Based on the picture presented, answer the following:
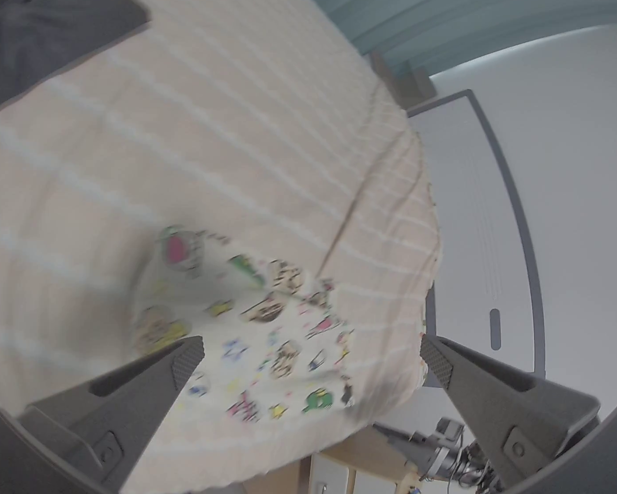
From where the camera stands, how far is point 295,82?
433 millimetres

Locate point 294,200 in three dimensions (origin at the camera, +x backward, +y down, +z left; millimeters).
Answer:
(-370, -76, 24)

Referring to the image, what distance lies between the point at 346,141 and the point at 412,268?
1.353 feet

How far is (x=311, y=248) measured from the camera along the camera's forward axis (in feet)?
1.262

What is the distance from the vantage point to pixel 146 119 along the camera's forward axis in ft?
0.662

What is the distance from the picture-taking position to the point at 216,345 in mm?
197

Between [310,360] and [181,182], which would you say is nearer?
[181,182]

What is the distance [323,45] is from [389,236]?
2.201ft

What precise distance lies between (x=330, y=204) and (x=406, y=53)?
1.504 meters

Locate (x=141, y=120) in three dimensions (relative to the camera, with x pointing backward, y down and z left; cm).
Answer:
(-19.7, -13.8, 18.8)

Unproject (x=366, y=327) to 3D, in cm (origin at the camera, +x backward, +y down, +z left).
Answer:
(-48.0, 17.7, -12.4)

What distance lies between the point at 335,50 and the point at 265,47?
0.453 metres

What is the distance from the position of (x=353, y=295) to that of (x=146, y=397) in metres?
0.435

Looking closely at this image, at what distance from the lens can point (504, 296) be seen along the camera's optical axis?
27.61 inches

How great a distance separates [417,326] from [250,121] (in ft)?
2.432

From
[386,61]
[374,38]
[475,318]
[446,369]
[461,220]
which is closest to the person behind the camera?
[446,369]

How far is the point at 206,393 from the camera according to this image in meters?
0.179

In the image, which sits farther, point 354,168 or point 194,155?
point 354,168

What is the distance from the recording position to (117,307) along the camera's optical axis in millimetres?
170

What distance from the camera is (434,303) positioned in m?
0.885

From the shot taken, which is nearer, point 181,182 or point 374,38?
point 181,182

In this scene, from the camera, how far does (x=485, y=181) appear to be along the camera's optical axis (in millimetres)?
849

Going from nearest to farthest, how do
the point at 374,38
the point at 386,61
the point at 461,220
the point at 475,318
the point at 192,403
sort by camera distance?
the point at 192,403
the point at 475,318
the point at 461,220
the point at 374,38
the point at 386,61
